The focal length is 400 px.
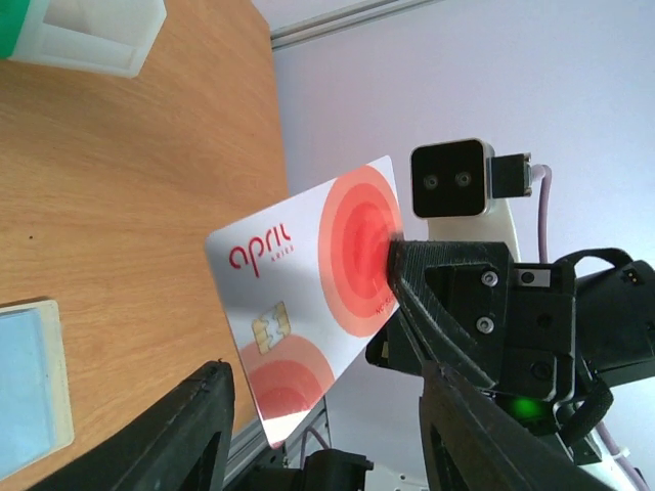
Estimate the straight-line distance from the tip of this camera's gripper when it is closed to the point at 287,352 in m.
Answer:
0.012

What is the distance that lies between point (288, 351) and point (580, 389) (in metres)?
0.245

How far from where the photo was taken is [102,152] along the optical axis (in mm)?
358

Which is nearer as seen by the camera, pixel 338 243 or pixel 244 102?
pixel 338 243

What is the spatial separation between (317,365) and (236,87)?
0.612 m

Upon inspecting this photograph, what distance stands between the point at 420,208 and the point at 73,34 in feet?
0.913

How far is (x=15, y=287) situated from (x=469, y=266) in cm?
29.0

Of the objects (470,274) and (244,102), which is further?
(244,102)

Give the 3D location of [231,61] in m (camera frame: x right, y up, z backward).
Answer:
(-0.145, 0.284, -0.627)

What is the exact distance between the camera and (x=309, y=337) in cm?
10.4

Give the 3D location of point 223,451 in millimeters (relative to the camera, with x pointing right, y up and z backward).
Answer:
(-23, -49, -92)

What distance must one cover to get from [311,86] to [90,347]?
668 mm

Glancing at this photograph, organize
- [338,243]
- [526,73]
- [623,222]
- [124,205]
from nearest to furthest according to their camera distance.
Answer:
[338,243], [124,205], [623,222], [526,73]

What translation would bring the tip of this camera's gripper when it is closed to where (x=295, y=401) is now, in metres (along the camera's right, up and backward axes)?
(-0.008, -0.006, -0.004)

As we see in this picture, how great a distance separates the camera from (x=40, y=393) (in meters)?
0.268

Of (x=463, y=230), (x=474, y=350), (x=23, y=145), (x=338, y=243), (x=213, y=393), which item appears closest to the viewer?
(x=213, y=393)

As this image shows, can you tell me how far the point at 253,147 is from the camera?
660 millimetres

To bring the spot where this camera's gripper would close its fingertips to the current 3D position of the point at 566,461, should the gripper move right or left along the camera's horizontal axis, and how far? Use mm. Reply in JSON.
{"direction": "right", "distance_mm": 33}

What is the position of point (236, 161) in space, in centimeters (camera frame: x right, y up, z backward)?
(-13.0, 12.2, -59.8)

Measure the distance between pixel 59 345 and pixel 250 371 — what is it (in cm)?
26.9

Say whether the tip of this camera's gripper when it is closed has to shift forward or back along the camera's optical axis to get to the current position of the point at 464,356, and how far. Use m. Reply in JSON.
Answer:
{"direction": "forward", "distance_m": 0.064}

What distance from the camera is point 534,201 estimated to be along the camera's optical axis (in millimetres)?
672

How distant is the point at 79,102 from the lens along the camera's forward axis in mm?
341

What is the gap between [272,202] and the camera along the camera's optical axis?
70.2 centimetres

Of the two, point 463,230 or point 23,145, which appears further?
point 23,145

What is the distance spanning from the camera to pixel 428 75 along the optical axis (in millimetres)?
755

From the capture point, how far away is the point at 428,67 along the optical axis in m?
0.756
